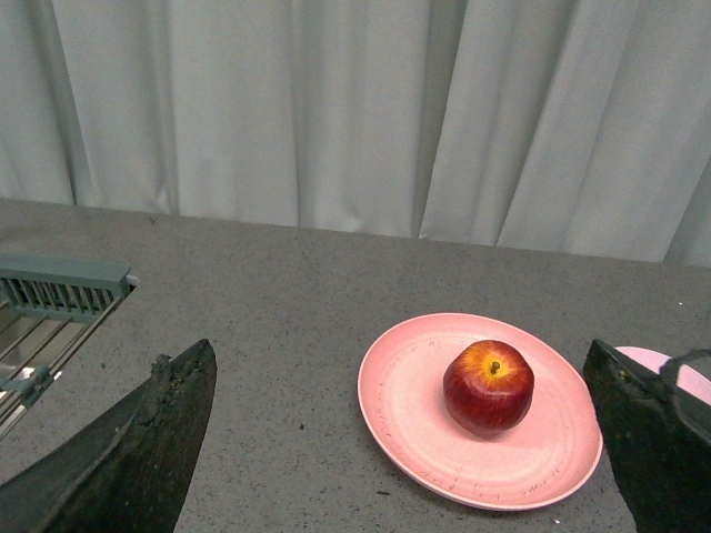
[request] Roughly how far is pixel (370, 87) from pixel (289, 473) in the actual scene? A rough figure will do. Tell me briefly.
[reply] Somewhere around 0.50 meters.
[request] Estimate how far from the lens pixel (698, 220) is. A rough figure will do. Answer in a sentence.
[reply] That's 0.68 meters.
[request] Guess how far pixel (410, 187) is from the lens. A rough figure will do. Tell me briefly.
[reply] Around 0.69 meters.
[request] Distance from camera: which is greater, pixel (289, 473) or pixel (188, 233)? Answer in a sentence.
[reply] Pixel (188, 233) sits farther back.
[request] What is the distance between the camera and pixel (23, 167)? A rough figure will do. Tell me briefly.
[reply] Approximately 0.75 meters.
[request] Is pixel (370, 87) less than 1 meter away from where the picture was taken? Return a boolean.
[reply] true
[request] please estimate depth for pixel (228, 253)
A rough figure will do. Tell me briefly.
[reply] Estimated at 0.67 meters.
